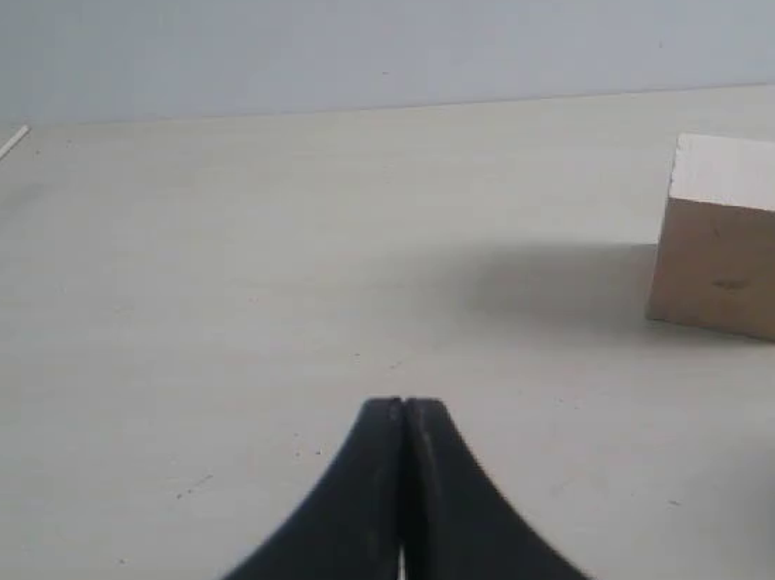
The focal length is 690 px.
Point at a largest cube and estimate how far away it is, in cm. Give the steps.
Position in the image: (744, 234)
Endpoints: (734, 334), (767, 143)
Size in pixels = √((767 - 734)² + (334 - 143)²) = 194 px
Actual size ≈ 10.3 cm
Distance = focal length × actual size / size in pixels = 690 × 10.3 / 194 = 36.6 cm
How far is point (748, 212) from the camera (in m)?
0.338
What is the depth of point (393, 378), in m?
0.355
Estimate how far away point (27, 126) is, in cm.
66.2
